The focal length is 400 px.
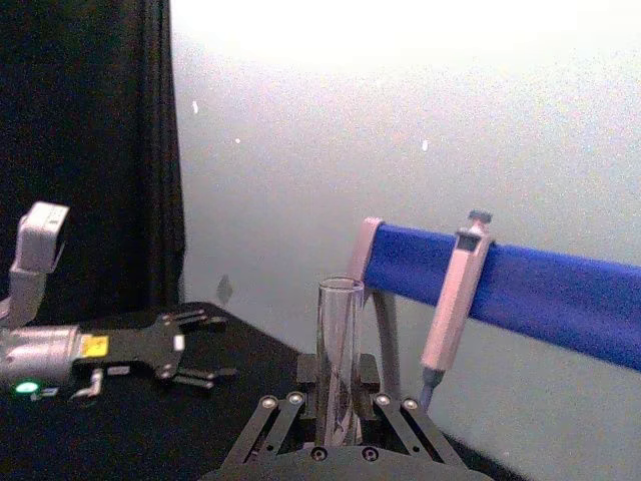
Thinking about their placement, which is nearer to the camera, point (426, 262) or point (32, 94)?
point (426, 262)

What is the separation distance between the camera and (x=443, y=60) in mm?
469

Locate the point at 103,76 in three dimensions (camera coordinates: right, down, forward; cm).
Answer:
(-48.0, -36.8, 87.5)

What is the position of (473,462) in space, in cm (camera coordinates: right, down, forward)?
(17.9, 25.7, 45.2)

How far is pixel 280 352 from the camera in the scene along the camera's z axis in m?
0.705

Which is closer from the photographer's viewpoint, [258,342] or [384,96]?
[384,96]

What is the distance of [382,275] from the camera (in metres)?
0.413

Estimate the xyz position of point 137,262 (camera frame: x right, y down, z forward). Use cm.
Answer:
(-45.8, 5.4, 99.5)

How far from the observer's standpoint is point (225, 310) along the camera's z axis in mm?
901

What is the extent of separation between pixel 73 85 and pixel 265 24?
45.2 centimetres

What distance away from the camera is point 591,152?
0.370 m

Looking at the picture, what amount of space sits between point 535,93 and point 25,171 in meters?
0.912

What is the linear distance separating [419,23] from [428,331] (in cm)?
39.0

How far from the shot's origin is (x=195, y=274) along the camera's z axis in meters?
0.994

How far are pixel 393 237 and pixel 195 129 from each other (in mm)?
678

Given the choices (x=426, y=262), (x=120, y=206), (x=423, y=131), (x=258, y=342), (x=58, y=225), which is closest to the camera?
(x=58, y=225)

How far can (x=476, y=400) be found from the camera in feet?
1.550

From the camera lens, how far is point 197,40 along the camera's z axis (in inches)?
34.68

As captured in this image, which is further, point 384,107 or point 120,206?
point 120,206

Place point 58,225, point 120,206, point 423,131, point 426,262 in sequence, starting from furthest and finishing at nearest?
1. point 120,206
2. point 423,131
3. point 426,262
4. point 58,225

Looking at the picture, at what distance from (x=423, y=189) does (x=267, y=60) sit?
0.401 m

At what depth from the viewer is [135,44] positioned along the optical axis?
91.2 centimetres

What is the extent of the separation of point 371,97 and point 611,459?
1.619 feet
